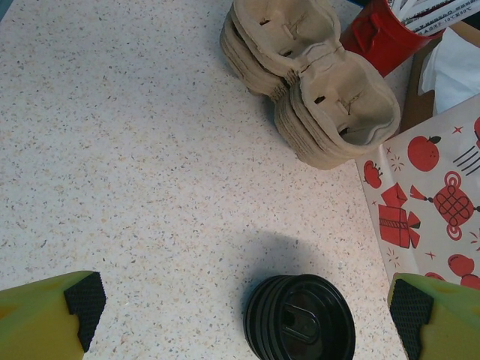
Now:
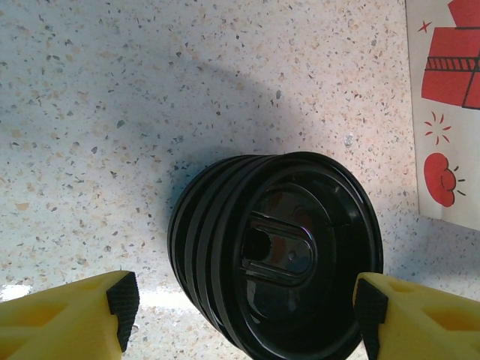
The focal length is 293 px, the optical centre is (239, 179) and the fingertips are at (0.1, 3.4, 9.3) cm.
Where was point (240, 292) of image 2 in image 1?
[283, 340]
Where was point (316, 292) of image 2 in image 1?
[321, 350]
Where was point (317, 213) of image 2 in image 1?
[319, 306]
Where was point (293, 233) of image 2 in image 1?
[306, 315]
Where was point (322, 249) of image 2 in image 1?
[323, 325]
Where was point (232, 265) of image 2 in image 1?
[277, 325]
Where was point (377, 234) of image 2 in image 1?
[351, 321]
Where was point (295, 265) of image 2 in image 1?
[308, 332]
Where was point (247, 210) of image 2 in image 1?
[282, 301]
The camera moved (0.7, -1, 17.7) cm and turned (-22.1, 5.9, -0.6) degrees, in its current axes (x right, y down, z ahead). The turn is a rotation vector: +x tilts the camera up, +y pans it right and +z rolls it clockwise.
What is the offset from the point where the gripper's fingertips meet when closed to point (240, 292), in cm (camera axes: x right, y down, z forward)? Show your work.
In image 1: (283, 340)
Lens distortion: small
With the camera's turn undone = (283, 340) rotated by (22.1, -5.9, 0.6) degrees = (248, 213)
Parallax in y = 213 − 292 = -79 px
Pixels from centre = 213 − 179 = 34 px
Depth = (focal length × move down − pixels from centre × move ahead) ÷ parallax = (293 × (-1) − 34 × 17.7) ÷ (-79) = (-293 − 601.8) ÷ (-79) = -894.8 ÷ (-79) = 11.3 cm
Right of the camera = (x − centre x) × depth ÷ focal length = (240 − 239) × 11.3 ÷ 293 = 0.0 cm
Down from the camera = (y − centre y) × depth ÷ focal length = (292 − 179) × 11.3 ÷ 293 = 4.4 cm
From the fingertips = (right, down, depth) − fingertips = (0.0, 4.4, 11.3) − (0.1, 3.4, 9.3) = (-0.1, 1.0, 2.0) cm
Between the fingers? maybe
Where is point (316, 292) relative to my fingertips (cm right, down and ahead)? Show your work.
In image 1: (321, 350)
Lens distortion: small
With the camera's turn undone = (321, 350) rotated by (22.1, -5.9, 0.6) degrees = (280, 220)
Parallax in y = 220 − 292 = -72 px
Pixels from centre = 220 − 179 = 41 px
Depth = (focal length × move down − pixels from centre × move ahead) ÷ parallax = (293 × (-1) − 41 × 17.7) ÷ (-72) = (-293 − 725.7) ÷ (-72) = -1018.7 ÷ (-72) = 14.1 cm
Right of the camera = (x − centre x) × depth ÷ focal length = (316 − 239) × 14.1 ÷ 293 = 3.7 cm
Down from the camera = (y − centre y) × depth ÷ focal length = (292 − 179) × 14.1 ÷ 293 = 5.4 cm
From the fingertips = (right, down, depth) − fingertips = (3.7, 5.4, 14.1) − (0.1, 3.4, 9.3) = (3.6, 2.0, 4.8) cm
Between the fingers? no
